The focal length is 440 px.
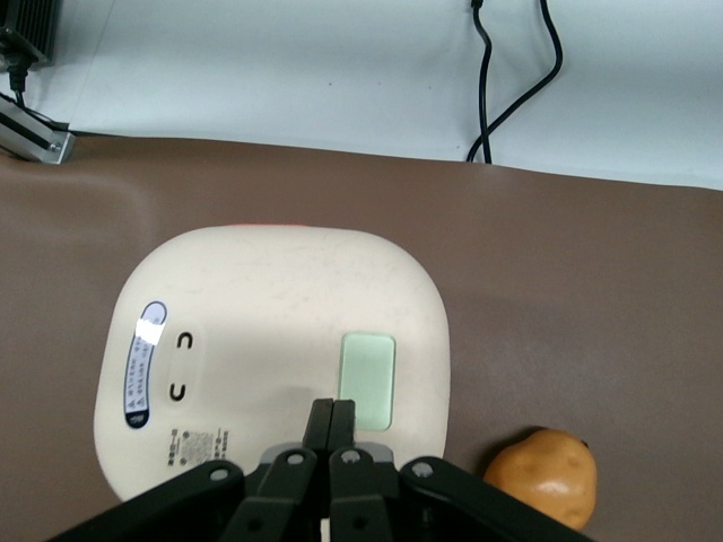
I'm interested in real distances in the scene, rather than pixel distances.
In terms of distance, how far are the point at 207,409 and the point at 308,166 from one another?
28.9 cm

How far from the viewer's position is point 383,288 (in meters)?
0.215

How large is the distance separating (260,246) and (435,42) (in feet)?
1.160

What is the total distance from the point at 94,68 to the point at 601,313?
24.10 inches

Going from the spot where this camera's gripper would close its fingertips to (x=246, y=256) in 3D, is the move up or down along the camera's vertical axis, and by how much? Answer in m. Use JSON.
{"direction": "up", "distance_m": 0.061}

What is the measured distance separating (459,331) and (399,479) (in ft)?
0.972

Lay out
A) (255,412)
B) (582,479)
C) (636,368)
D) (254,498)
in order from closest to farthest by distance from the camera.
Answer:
1. (254,498)
2. (255,412)
3. (582,479)
4. (636,368)

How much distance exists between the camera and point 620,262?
38.5 cm

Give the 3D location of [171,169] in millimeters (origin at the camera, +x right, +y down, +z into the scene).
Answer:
(-207, -108, 459)

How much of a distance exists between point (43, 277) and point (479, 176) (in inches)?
18.08

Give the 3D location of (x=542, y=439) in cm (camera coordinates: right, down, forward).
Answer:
(13.5, 12.9, 33.2)

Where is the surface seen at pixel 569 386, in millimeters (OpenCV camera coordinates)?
(173, 98, 368)

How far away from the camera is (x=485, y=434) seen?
369 millimetres

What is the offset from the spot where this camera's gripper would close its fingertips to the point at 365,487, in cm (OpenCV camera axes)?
(0.9, -0.5, -5.9)

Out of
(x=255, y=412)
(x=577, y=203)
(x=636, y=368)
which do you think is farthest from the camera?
(x=577, y=203)

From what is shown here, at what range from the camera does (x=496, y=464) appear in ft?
1.103

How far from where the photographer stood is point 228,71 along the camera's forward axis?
0.485m

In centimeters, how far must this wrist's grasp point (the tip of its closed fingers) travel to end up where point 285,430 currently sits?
6.0

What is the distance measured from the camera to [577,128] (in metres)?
0.422

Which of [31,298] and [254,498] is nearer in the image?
[254,498]

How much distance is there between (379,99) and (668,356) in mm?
361

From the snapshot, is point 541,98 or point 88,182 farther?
point 88,182

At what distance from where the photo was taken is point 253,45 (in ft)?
1.603

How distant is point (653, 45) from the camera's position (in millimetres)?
429

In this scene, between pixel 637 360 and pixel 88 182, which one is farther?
pixel 88 182

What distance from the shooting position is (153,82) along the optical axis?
49.6cm

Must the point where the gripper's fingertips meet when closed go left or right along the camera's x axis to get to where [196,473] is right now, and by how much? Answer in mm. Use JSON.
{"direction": "left", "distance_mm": 31}
